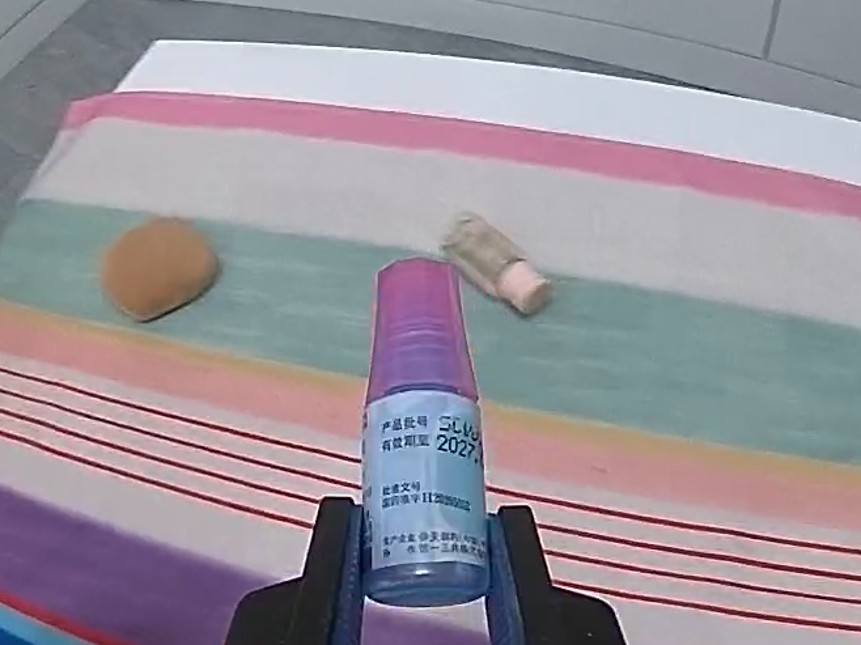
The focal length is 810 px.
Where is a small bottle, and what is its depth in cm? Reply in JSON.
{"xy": [499, 262], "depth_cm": 40.3}
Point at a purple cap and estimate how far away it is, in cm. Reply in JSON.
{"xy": [423, 331], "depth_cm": 13.0}
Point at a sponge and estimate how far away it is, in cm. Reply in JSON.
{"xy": [158, 268], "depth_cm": 43.2}
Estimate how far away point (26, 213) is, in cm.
49.0
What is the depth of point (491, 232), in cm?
41.4
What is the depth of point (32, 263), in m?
0.461
